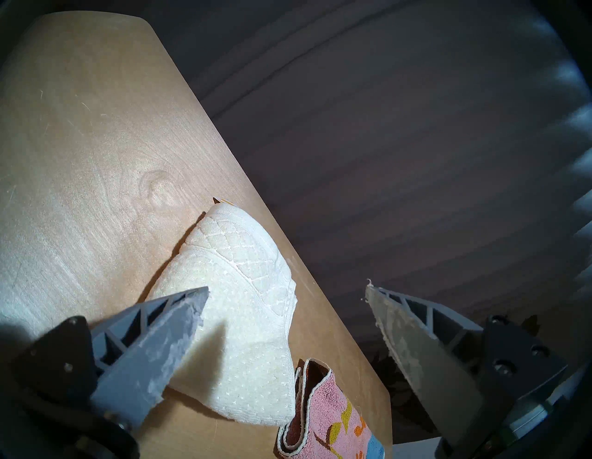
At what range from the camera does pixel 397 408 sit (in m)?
1.07

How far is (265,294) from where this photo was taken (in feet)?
0.79

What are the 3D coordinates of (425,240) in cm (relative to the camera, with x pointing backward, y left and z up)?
(-95.3, -59.2, -5.3)

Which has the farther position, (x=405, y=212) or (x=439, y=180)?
(x=405, y=212)

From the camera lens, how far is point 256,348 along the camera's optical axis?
0.643 feet

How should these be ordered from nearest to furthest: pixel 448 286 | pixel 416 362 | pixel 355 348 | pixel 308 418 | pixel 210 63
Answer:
pixel 416 362 < pixel 308 418 < pixel 355 348 < pixel 210 63 < pixel 448 286

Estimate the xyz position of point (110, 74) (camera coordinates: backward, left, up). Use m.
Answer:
(-0.199, 0.202, 0.171)

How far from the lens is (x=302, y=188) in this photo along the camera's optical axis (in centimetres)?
95.2

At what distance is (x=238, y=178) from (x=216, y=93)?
0.65m

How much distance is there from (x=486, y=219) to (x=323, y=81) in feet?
2.87

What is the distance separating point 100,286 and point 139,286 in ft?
0.10

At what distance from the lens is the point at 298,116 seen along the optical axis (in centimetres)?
81.7

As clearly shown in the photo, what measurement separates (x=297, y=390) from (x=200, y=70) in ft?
3.35

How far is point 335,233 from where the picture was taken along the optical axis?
1023 mm

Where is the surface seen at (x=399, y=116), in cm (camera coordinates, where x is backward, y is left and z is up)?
(-75.1, -38.3, 39.6)

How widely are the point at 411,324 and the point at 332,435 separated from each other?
0.34 m

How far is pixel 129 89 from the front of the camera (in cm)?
22.2

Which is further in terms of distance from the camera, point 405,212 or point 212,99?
point 405,212

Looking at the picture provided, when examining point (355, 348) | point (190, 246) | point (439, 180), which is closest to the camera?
point (190, 246)

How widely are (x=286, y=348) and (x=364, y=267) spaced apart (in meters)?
0.93

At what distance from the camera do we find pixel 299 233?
1061 millimetres

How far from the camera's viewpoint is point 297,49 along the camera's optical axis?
700 millimetres

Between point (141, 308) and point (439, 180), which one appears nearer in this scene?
point (141, 308)
